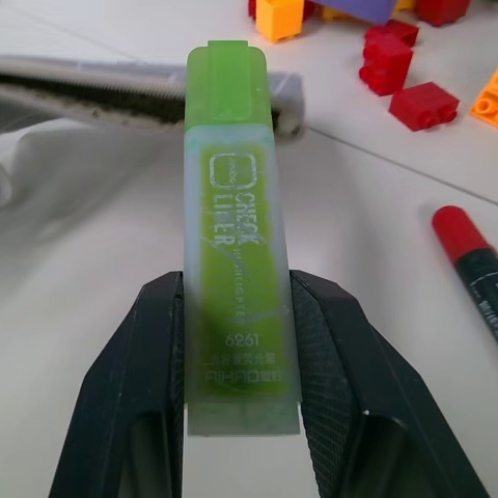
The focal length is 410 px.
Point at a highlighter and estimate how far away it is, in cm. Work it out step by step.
Position in the image: (233, 239)
Opposite edges: (185, 238), (285, 237)
Apparent size = √((285 - 185)² + (238 - 237)²) = 100 px
Actual size ≈ 2.2 cm
Distance from the camera = focal length · actual size / apparent size = 410 · 2.2 / 100 = 9.0 cm
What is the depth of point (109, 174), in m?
0.268
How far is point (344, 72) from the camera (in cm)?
32.9
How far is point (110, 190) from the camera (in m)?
0.258
